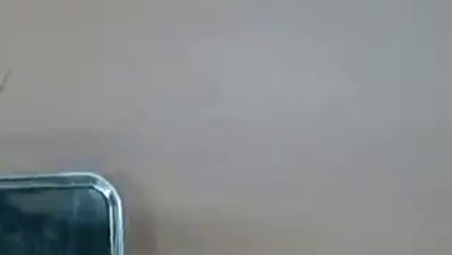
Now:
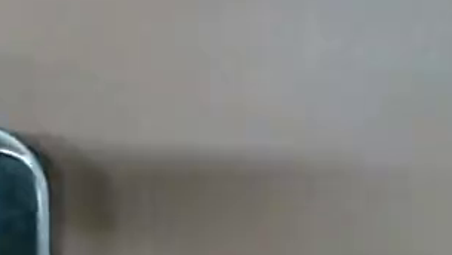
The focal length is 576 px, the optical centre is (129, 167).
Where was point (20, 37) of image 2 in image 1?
[99, 124]
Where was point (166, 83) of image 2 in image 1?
[182, 149]
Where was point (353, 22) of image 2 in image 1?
[276, 118]
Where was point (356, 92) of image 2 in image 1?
[279, 153]
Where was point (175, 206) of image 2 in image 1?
[188, 214]
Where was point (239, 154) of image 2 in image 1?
[221, 186]
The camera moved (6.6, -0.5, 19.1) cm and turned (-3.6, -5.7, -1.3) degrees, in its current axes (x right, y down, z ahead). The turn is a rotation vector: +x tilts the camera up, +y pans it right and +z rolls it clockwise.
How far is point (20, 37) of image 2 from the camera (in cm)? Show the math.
In image 1: (99, 124)
Lens distortion: small
Corrected for the turn = (99, 124) rotated by (3.6, 5.7, 1.3) degrees = (158, 87)
Parallax in x = 158 - 20 = 138 px
Pixels from centre = 158 - 129 = 29 px
Depth = (focal length * move right - pixels from centre * move ahead) / parallax = (576 * 6.6 - 29 * 19.1) / 138 = (3801.6 - 553.9) / 138 = 3247.7 / 138 = 23.5 cm
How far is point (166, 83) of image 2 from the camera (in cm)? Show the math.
In image 1: (182, 149)
Lens distortion: small
Corrected for the turn = (182, 149) rotated by (3.6, 5.7, 1.3) degrees = (242, 114)
Parallax in x = 242 - 166 = 76 px
Pixels from centre = 242 - 129 = 113 px
Depth = (focal length * move right - pixels from centre * move ahead) / parallax = (576 * 6.6 - 113 * 19.1) / 76 = (3801.6 - 2158.3) / 76 = 1643.3 / 76 = 21.6 cm
